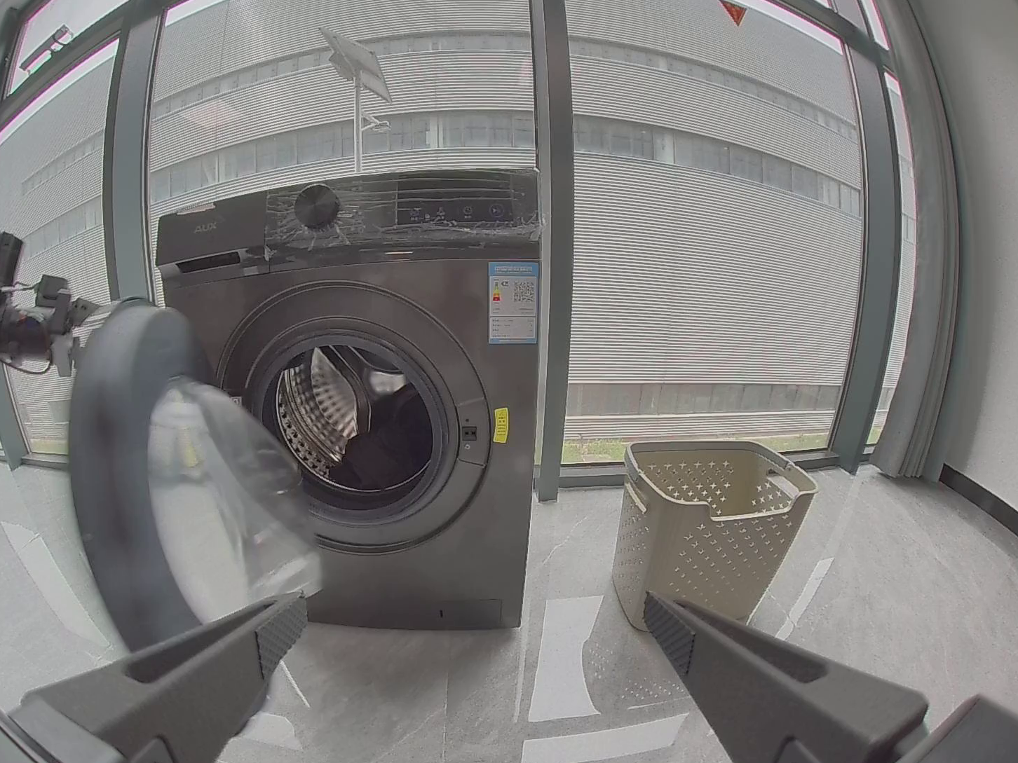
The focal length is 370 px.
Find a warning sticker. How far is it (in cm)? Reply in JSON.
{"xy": [514, 284], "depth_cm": 47.1}
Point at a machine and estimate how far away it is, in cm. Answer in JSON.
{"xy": [369, 310], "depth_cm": 48.4}
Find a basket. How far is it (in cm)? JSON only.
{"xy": [710, 520], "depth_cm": 55.1}
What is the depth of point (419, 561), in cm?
63.2
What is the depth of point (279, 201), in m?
0.431
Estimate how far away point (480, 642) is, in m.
0.685
